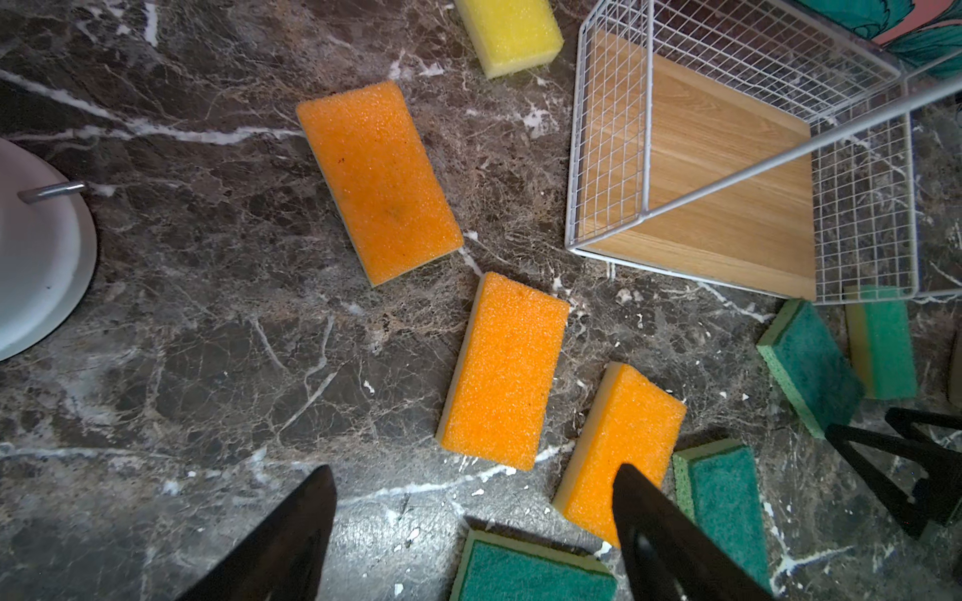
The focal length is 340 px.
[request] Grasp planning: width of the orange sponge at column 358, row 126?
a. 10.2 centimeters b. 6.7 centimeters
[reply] b.
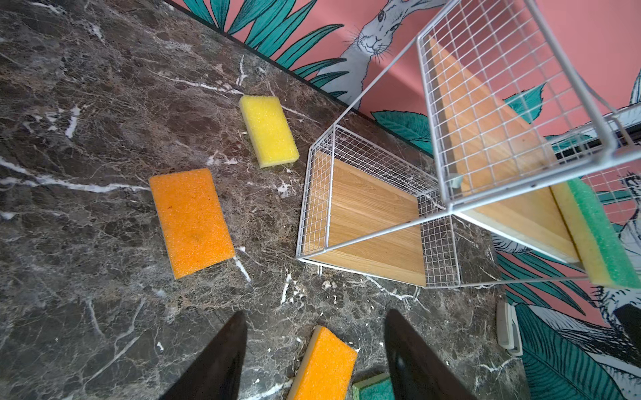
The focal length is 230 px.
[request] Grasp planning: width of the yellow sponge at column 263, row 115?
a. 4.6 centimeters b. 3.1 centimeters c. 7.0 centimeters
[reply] c.
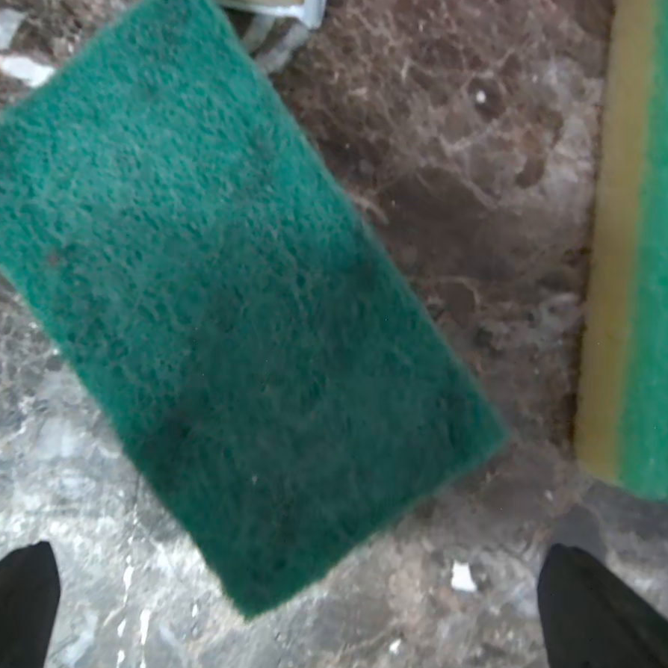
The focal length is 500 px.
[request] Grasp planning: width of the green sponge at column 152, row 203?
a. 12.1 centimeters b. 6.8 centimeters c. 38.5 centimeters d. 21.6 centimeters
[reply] b.
